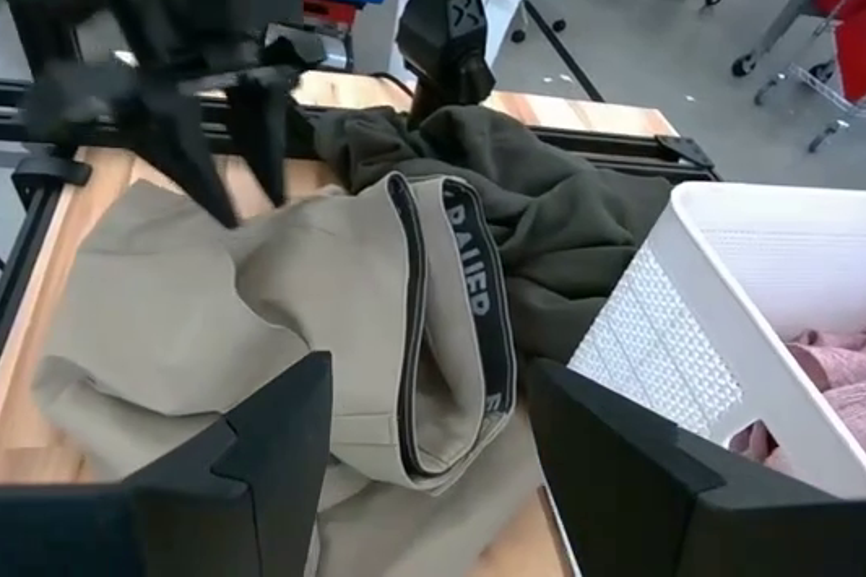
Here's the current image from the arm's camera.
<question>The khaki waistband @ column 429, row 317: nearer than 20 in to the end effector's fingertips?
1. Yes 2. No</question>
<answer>1. Yes</answer>
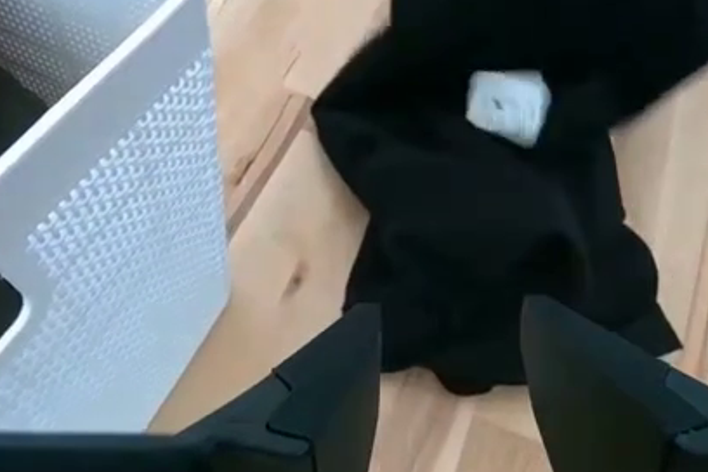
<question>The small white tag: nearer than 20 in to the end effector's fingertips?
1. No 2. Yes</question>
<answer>2. Yes</answer>
